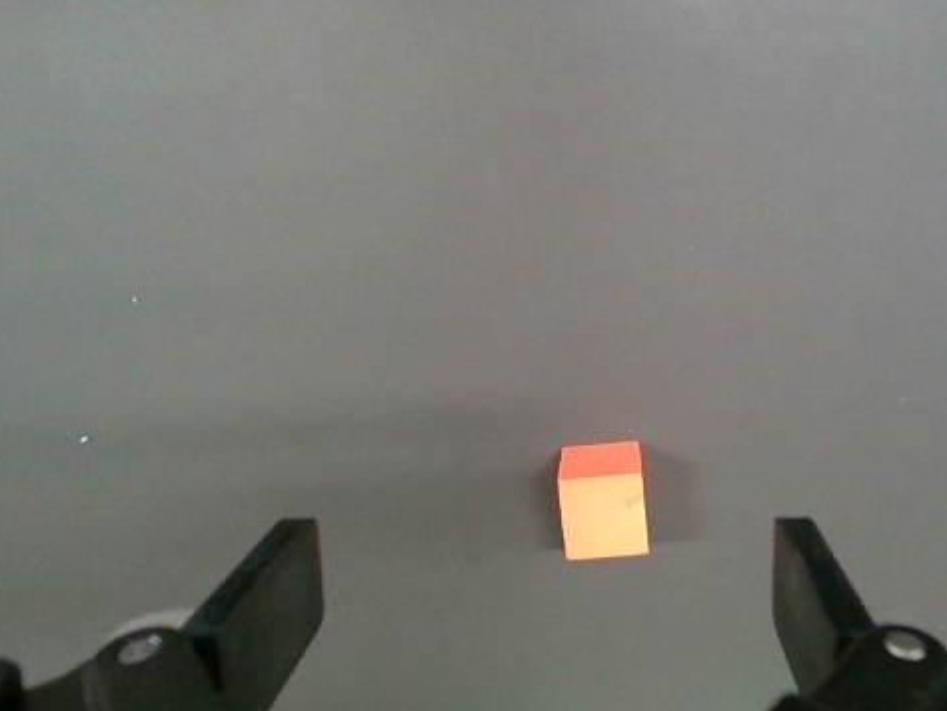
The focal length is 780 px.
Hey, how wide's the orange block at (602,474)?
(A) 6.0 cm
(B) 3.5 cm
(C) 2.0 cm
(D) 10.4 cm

A

